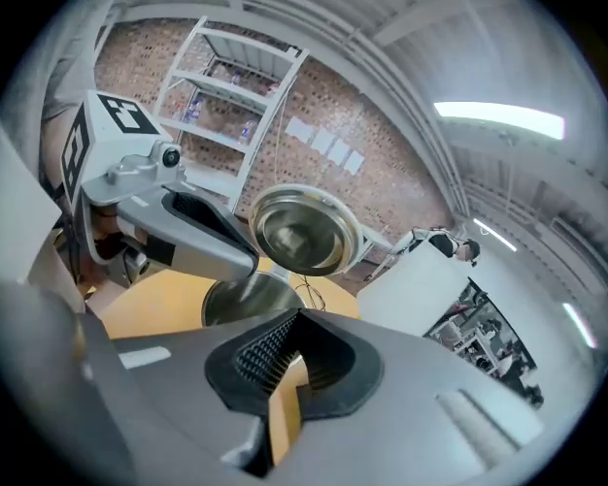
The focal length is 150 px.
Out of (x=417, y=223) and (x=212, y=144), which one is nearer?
(x=212, y=144)

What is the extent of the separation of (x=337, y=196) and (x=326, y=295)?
1.928 m

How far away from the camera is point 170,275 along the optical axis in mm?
318

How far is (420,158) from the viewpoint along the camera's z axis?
2.057 meters

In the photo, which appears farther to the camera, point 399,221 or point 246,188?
point 399,221

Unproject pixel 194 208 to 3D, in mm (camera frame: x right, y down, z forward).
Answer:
(-110, -35, 126)

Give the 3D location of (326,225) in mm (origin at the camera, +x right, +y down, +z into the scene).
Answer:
(21, -16, 137)

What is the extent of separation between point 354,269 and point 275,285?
268.0 cm

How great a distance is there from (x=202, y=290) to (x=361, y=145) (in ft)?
7.860

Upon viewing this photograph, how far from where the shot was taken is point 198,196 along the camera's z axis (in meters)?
0.129

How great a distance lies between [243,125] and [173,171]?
193.9cm

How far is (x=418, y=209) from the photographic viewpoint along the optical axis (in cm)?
272.5

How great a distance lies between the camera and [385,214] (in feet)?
8.654

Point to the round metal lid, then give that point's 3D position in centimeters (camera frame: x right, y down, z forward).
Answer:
(300, 233), at (-0.4, -1.1, 15.9)

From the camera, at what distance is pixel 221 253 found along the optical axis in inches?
3.85

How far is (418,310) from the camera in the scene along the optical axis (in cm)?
19.0

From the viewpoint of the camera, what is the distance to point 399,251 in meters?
1.665

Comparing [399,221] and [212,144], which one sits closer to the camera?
[212,144]
